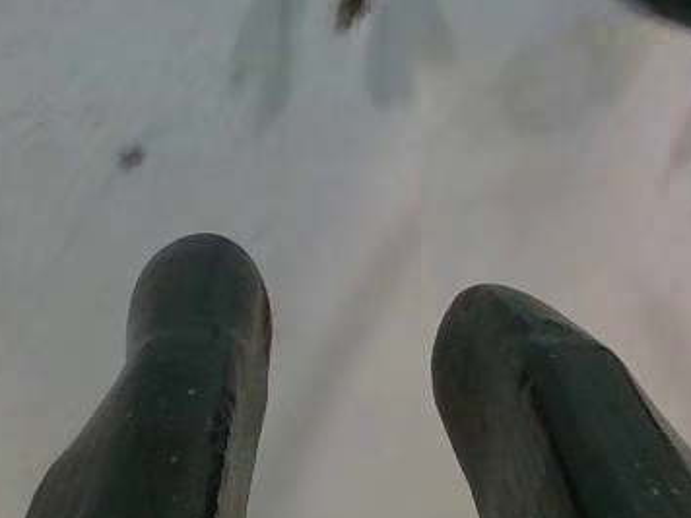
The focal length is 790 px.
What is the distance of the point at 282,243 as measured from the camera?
0.291 meters

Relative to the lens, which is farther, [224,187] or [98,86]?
[224,187]

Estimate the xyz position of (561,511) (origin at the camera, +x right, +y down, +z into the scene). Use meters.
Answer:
(0.018, 0.021, 0.064)

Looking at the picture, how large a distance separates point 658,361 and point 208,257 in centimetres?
37.3

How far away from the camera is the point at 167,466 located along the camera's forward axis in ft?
0.198

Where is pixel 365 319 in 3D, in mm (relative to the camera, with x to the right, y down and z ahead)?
(8, 25, 323)

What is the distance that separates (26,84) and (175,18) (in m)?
0.049

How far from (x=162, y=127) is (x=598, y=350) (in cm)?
20.0

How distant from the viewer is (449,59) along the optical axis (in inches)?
11.45

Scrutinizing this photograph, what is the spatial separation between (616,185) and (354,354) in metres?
0.140

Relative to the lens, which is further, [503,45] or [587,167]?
[587,167]

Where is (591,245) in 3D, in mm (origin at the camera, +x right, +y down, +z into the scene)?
(111, -6, 363)

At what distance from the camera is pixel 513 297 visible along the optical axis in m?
0.100

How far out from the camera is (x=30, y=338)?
0.854 ft

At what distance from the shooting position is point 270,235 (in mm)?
287

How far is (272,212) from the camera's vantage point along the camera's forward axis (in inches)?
11.18

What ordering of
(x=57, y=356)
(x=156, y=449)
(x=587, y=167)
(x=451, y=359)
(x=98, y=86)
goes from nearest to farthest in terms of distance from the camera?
1. (x=156, y=449)
2. (x=451, y=359)
3. (x=98, y=86)
4. (x=57, y=356)
5. (x=587, y=167)

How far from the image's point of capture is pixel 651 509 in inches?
2.41

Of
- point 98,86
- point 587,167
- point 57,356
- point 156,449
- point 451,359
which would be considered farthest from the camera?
point 587,167

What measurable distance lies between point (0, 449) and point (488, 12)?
0.774 ft

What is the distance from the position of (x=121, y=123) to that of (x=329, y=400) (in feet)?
0.486

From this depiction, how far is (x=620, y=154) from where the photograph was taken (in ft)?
1.141
